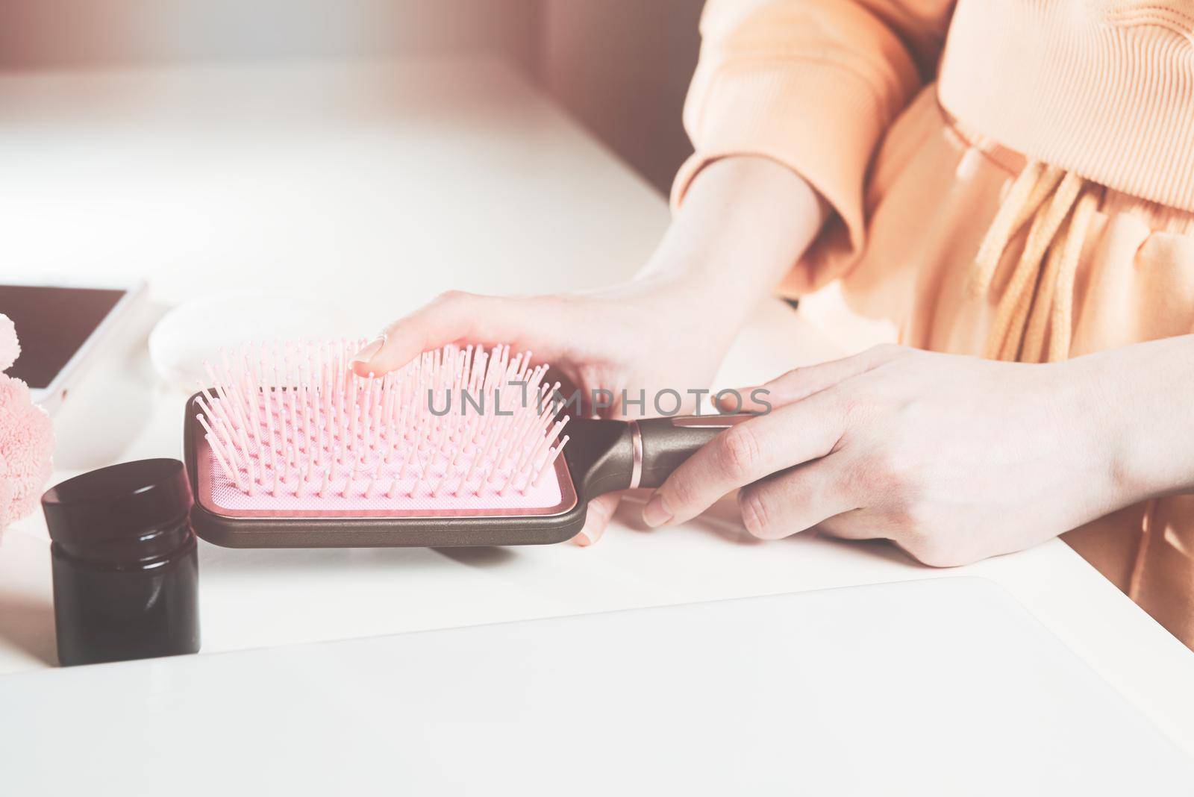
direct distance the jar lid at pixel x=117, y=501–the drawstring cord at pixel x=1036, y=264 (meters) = 0.384
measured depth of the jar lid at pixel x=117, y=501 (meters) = 0.459
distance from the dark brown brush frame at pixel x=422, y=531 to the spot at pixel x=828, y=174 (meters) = 0.313
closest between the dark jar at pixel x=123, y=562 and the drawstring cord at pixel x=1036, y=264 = dark jar
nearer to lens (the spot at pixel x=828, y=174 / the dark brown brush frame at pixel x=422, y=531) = dark brown brush frame at pixel x=422, y=531
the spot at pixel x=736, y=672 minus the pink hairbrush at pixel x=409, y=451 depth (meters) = -0.071
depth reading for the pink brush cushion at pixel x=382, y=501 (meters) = 0.526
